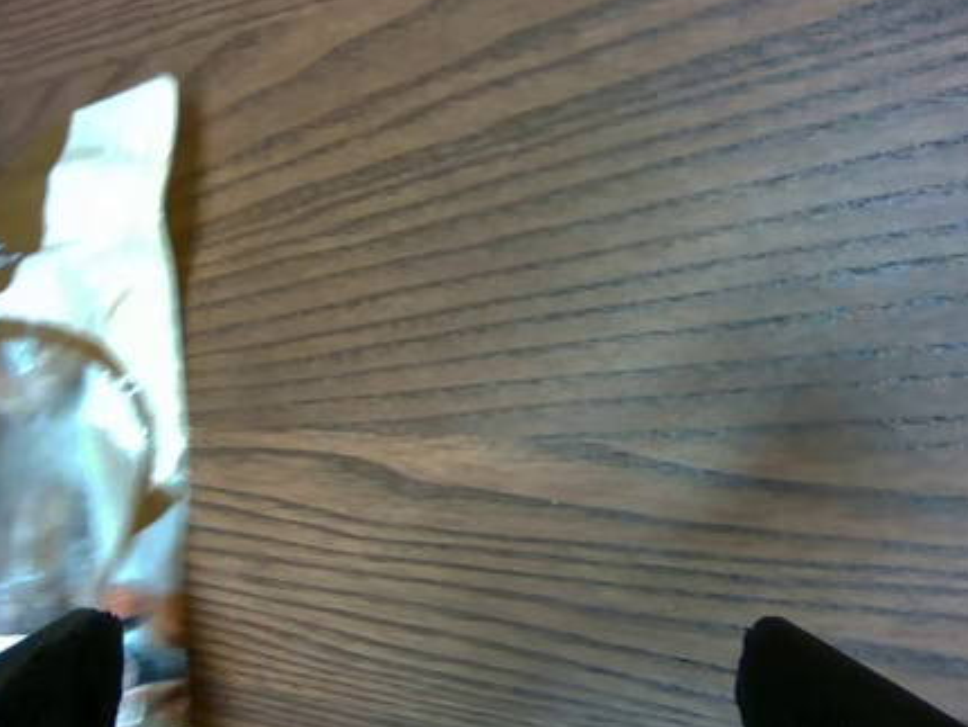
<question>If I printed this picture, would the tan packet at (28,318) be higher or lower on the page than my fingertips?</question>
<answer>In the picture, the tan packet at (28,318) appears higher than the fingertips.</answer>
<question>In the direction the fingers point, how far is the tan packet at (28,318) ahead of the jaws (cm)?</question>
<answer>12.9cm or so.</answer>
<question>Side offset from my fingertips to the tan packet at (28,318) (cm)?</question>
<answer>Estimate: 12.0cm to the left.</answer>
